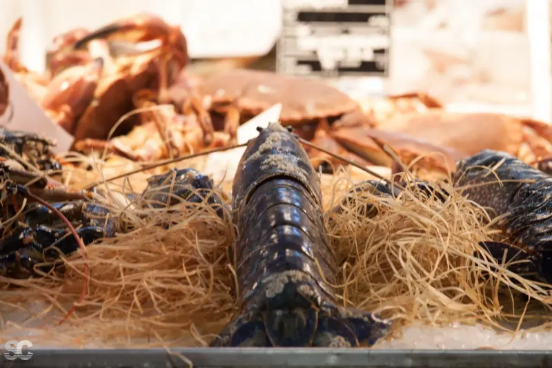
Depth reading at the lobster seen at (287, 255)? 27.8 inches
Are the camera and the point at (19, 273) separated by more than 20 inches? Yes
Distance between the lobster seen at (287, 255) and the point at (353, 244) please 6.0 inches
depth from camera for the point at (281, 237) 28.5 inches
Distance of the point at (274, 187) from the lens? 30.9 inches
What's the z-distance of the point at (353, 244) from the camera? 33.2 inches
